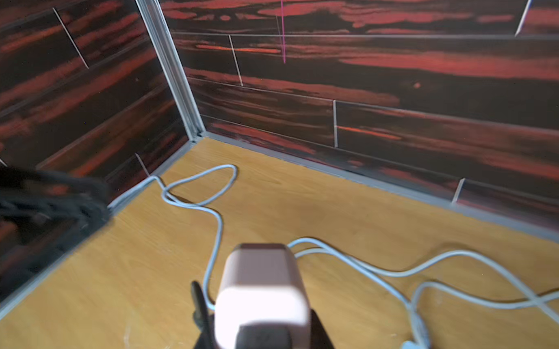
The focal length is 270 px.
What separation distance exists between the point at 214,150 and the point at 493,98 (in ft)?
1.894

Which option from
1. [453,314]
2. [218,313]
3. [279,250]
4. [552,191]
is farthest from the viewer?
[552,191]

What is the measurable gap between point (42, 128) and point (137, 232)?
275mm

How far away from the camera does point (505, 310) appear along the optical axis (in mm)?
383

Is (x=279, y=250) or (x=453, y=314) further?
(x=453, y=314)

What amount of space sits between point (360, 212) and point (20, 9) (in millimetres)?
703

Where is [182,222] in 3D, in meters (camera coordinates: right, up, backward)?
(-0.210, -0.096, -0.567)

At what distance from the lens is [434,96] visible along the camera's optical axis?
0.431 m

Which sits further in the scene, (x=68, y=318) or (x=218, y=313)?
(x=68, y=318)

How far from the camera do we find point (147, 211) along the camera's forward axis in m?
0.604

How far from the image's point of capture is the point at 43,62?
19.04 inches

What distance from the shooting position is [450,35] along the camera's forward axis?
37.5cm

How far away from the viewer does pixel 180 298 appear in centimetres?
44.9

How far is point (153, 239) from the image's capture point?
54.7 centimetres

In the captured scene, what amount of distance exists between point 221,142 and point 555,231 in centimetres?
67.4

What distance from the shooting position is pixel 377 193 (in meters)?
0.553

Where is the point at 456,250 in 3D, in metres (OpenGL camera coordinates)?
(0.264, -0.108, -0.444)

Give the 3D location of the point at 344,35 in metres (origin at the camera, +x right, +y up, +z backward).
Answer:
(0.100, 0.204, -0.440)

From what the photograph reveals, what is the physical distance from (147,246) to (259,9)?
0.477 metres

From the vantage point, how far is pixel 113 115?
2.050 feet

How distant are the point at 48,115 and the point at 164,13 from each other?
33.3 centimetres

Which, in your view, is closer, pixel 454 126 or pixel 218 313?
pixel 218 313

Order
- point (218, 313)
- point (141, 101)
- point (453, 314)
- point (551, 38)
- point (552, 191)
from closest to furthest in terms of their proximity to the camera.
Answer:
point (218, 313) → point (551, 38) → point (453, 314) → point (552, 191) → point (141, 101)
